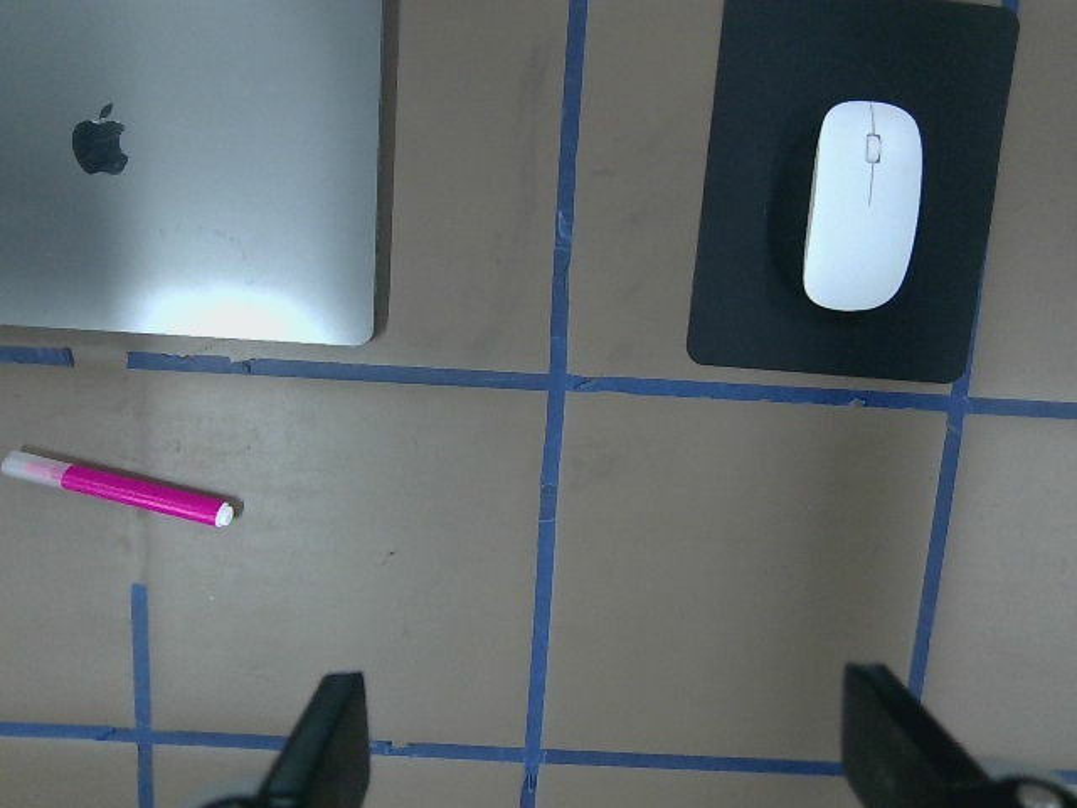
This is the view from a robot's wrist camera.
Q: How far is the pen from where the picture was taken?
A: 45.9 cm
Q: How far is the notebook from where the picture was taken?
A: 43.1 cm
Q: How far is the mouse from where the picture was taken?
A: 42.1 cm
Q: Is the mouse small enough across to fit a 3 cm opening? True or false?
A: False
